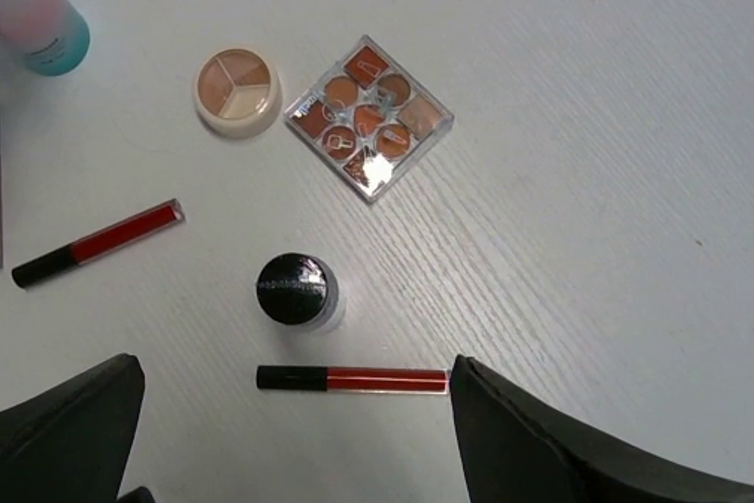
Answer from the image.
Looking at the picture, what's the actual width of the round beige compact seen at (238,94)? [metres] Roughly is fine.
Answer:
0.05
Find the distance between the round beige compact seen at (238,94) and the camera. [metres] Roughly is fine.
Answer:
0.33
